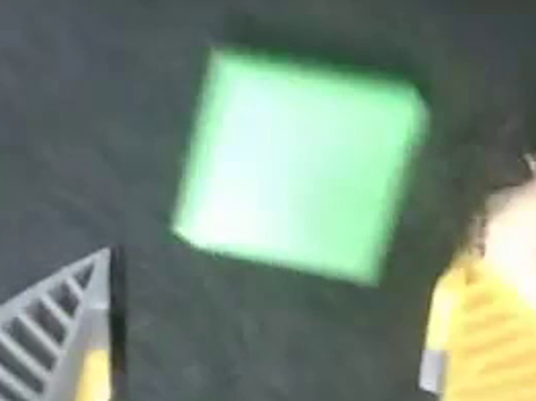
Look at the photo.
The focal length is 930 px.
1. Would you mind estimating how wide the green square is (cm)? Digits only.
3.8
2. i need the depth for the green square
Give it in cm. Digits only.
16.2
